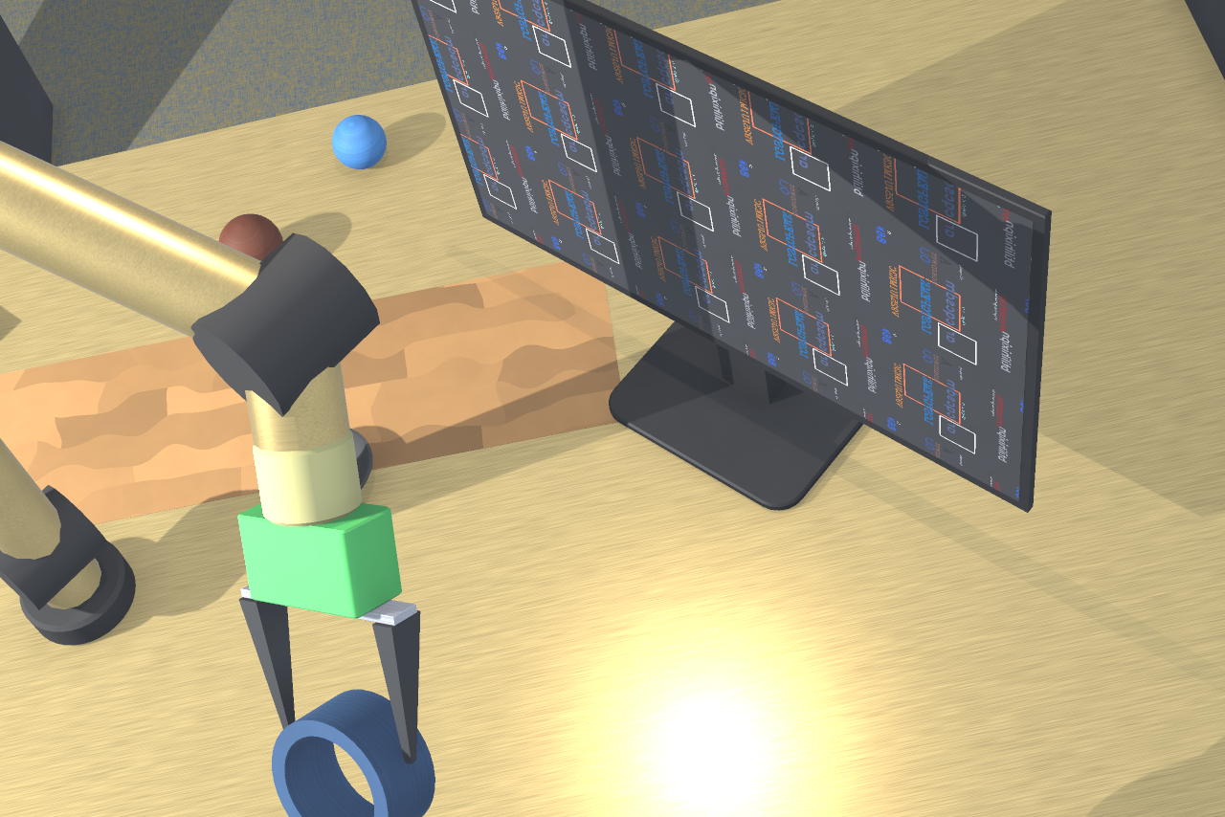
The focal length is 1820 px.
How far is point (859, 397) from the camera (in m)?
1.553
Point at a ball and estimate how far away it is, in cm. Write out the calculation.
Pixel: (359, 142)
Edge pixels: (332, 142), (386, 142)
Size in pixels = 386 − 332 = 54 px
True size ≈ 5.7 cm
Distance = focal length × true size ÷ size in pixels = 1820 × 5.7 ÷ 54 = 192.1 cm
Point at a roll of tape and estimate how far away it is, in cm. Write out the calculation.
Pixel: (370, 746)
Edge pixels: (273, 753), (429, 753)
Size in pixels = 429 − 273 = 156 px
True size ≈ 10.4 cm
Distance = focal length × true size ÷ size in pixels = 1820 × 10.4 ÷ 156 = 121.3 cm
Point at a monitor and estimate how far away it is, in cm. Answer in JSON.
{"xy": [755, 249], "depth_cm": 148.3}
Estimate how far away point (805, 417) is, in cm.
168.7
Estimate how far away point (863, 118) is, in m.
1.898
